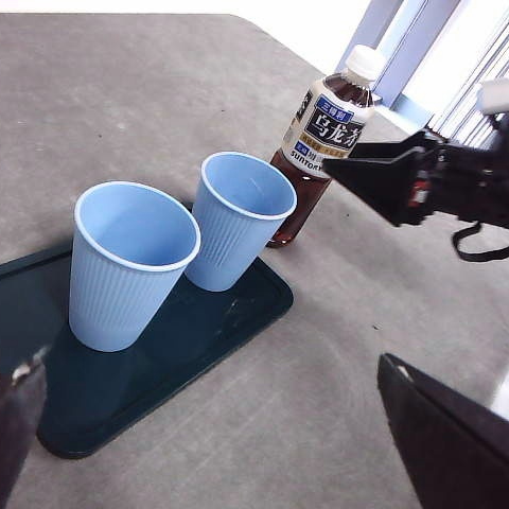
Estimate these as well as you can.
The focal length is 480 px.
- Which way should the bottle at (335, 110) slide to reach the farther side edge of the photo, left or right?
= left
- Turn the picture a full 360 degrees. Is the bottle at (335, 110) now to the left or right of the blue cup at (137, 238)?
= right
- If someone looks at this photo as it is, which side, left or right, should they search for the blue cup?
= left
